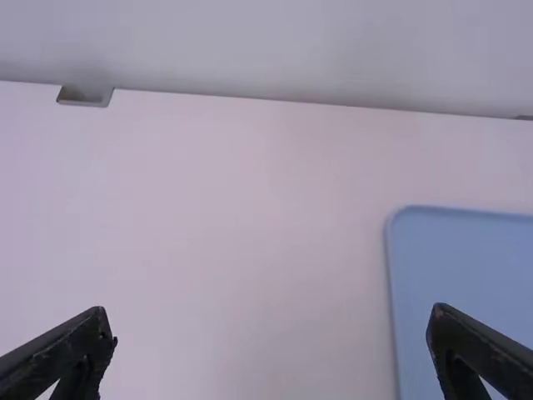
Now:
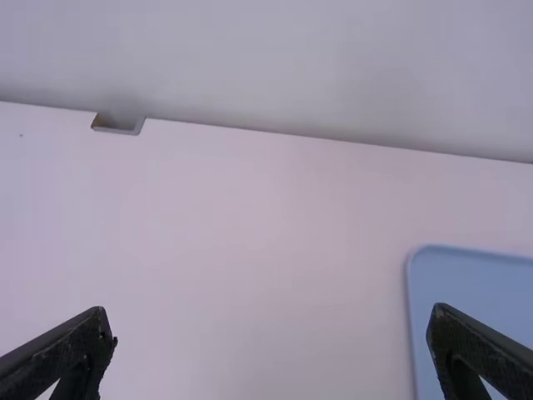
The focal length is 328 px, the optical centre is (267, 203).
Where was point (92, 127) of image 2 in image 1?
[58, 100]
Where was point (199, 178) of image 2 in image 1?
[172, 149]
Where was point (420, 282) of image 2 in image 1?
[400, 242]
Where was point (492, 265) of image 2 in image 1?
[473, 222]
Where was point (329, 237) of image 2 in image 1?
[308, 202]
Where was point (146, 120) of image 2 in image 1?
[115, 91]
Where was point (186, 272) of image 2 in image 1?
[163, 244]
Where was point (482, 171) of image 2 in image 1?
[464, 127]
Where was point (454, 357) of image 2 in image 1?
on the gripper
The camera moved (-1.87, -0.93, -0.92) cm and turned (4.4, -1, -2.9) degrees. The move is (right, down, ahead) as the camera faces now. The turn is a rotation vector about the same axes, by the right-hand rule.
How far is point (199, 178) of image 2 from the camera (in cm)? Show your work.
In image 1: (172, 149)
Lens distortion: small
With the camera's turn undone = (172, 149) rotated by (-4.4, 1, 2.9) degrees = (181, 170)
Disparity in x = 181 - 199 = -18 px
Pixels from centre = 181 - 267 = -86 px
Depth = (focal length · move right - pixels from centre · move ahead) / disparity = (328 · (-1.87) - (-86) · (-0.92)) / (-18) = (-613.36 - 79.12) / (-18) = -692.48 / (-18) = 38.5 cm
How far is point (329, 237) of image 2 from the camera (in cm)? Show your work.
In image 1: (308, 202)
Lens distortion: small
With the camera's turn undone = (308, 202) rotated by (-4.4, 1, 2.9) degrees = (313, 229)
Disparity in x = 313 - 329 = -16 px
Pixels from centre = 313 - 267 = 46 px
Depth = (focal length · move right - pixels from centre · move ahead) / disparity = (328 · (-1.87) - 46 · (-0.92)) / (-16) = (-613.36 - (-42.32)) / (-16) = -571.04 / (-16) = 35.7 cm
